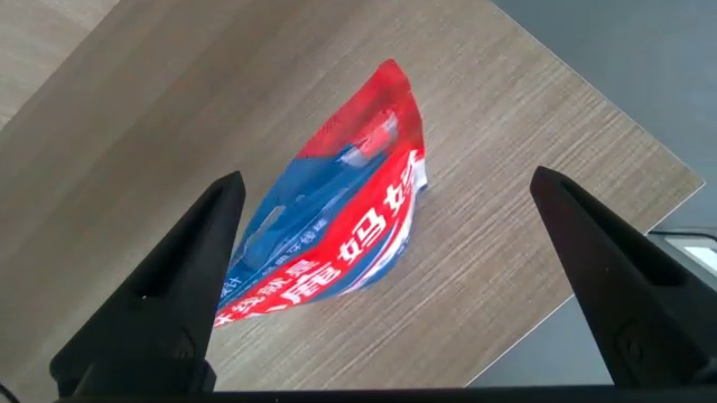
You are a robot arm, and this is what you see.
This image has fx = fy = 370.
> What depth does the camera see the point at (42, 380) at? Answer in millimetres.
~339 millimeters
